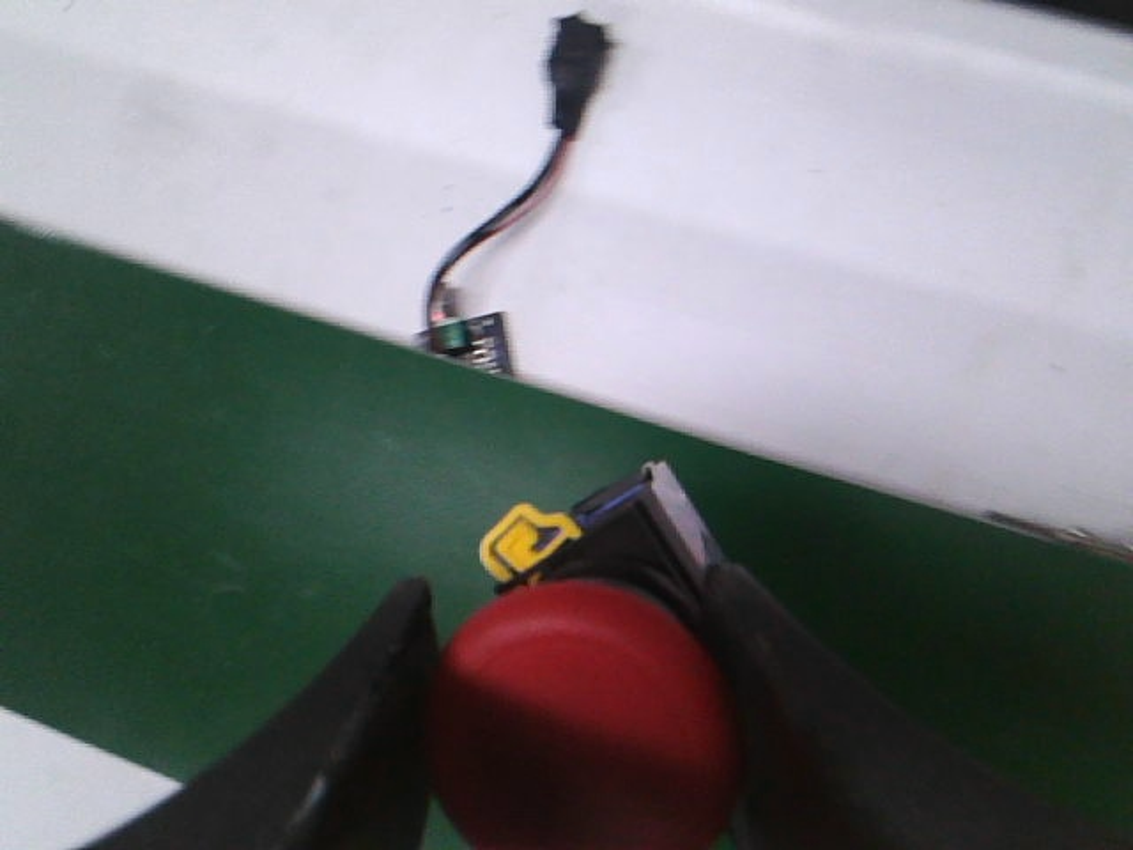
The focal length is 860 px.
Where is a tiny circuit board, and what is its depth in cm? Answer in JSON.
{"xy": [470, 335], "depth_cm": 31.3}
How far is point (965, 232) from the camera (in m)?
0.300
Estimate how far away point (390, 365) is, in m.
0.258
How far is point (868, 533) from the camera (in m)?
0.234
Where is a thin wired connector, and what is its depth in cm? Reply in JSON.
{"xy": [514, 213], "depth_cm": 31.8}
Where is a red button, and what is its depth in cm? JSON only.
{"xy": [585, 725], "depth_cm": 9.0}
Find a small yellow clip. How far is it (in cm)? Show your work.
Pixel: (526, 540)
Endpoints: (483, 566), (560, 512)
Size in pixels = sqrt((560 - 483)^2 + (566 - 512)^2) = 94 px
Actual size: about 1.6 cm
Depth = focal length * actual size / size in pixels = 860 * 1.6 / 94 = 14.6 cm
